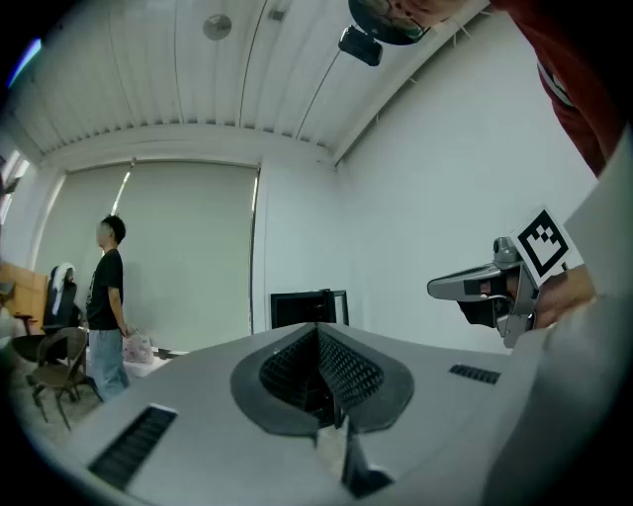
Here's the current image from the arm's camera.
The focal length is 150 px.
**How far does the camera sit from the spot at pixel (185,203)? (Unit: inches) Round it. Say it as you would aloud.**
fifty-two inches

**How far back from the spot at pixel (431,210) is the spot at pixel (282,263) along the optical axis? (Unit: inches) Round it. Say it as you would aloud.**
seventeen inches

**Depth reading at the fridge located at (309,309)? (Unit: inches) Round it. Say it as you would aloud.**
forty-one inches

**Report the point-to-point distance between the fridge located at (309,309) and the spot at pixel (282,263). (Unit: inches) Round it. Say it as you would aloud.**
twenty-three inches

